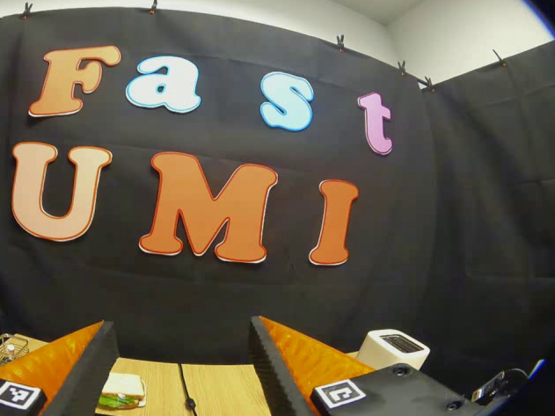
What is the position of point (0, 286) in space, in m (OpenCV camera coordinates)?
(-0.730, 0.277, 0.465)

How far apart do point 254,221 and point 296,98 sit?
0.47 metres

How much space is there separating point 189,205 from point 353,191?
19.63 inches

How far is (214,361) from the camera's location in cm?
71.1

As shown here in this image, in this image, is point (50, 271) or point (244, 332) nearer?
point (50, 271)

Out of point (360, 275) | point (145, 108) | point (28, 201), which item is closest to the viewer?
point (28, 201)

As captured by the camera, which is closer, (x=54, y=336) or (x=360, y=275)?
(x=54, y=336)

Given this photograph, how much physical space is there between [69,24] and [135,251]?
38.93 inches

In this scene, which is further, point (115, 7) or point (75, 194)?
point (115, 7)

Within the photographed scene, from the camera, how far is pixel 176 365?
0.61 m

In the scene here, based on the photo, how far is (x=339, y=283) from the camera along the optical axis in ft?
2.76

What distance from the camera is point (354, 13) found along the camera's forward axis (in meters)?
1.44

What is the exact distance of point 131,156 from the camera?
24.86 inches

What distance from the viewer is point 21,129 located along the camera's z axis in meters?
0.52

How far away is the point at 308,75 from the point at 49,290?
1130mm

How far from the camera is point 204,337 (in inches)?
27.30

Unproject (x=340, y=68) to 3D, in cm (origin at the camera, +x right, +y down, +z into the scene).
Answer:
(30.1, -60.0, 98.0)

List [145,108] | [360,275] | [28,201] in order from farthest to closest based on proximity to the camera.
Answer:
[360,275]
[145,108]
[28,201]

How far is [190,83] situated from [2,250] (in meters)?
0.79

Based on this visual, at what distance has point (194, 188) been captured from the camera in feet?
2.24

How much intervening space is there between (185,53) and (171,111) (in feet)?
0.91

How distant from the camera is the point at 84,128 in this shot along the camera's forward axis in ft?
1.94

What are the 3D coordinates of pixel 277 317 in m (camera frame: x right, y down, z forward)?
(0.022, 0.361, 0.777)
